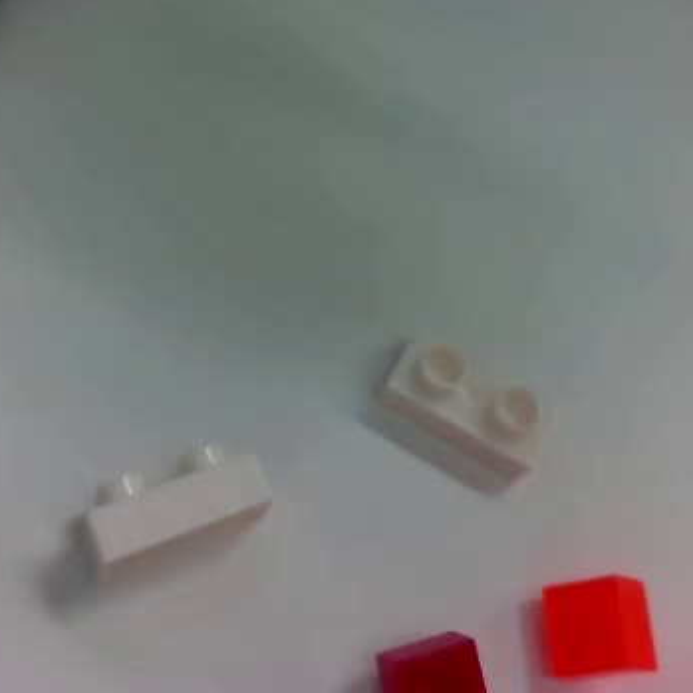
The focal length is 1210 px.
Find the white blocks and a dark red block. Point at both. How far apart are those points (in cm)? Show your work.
White blocks: at (177, 509), depth ≈ 20.9 cm
Dark red block: at (433, 662), depth ≈ 20.6 cm
Offset across the image ≈ 5.0 cm
Depth offset = 20.9 - 20.6 = 0.3 cm
Total distance = sqrt(offset across the image^2 + depth offset^2) = sqrt(5.0^2 + 0.3^2) = 5.0 cm
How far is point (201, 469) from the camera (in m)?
0.219
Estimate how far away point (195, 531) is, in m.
0.209
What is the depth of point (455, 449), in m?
0.235
